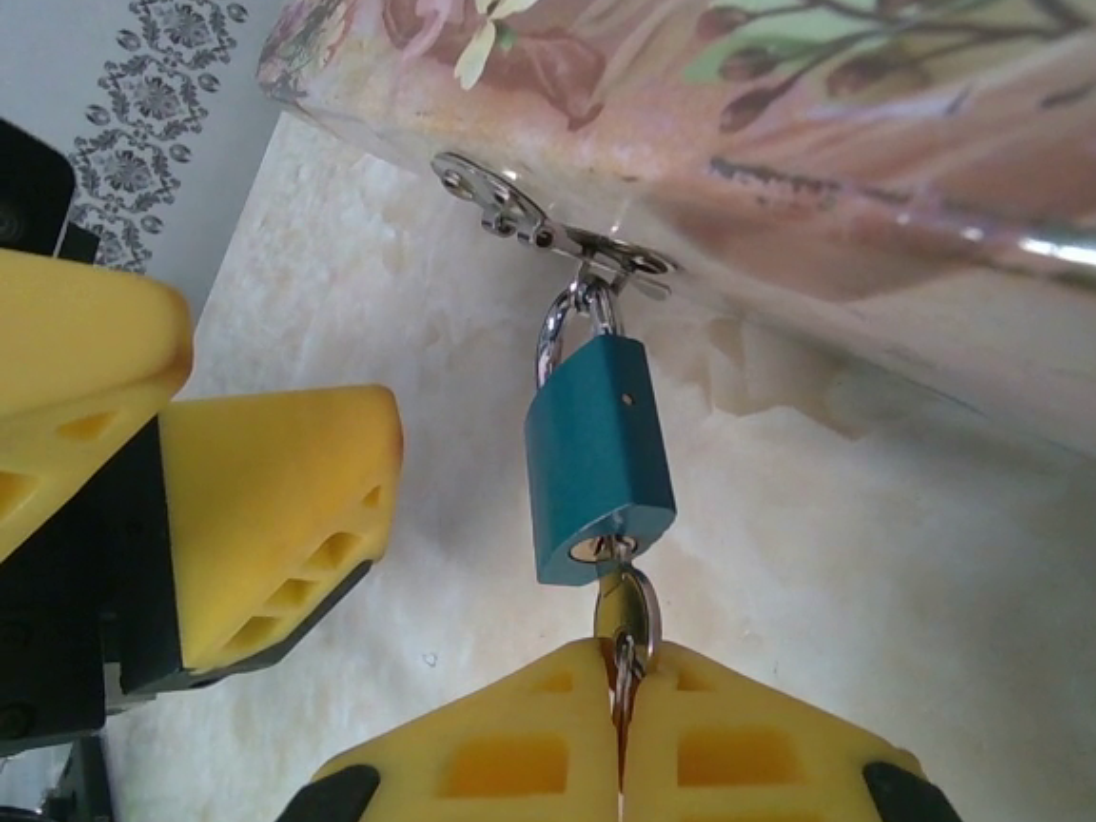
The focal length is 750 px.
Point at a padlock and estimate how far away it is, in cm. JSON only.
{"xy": [602, 497], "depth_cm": 8.5}
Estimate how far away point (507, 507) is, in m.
0.20
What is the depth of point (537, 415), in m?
0.10
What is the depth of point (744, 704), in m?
0.07
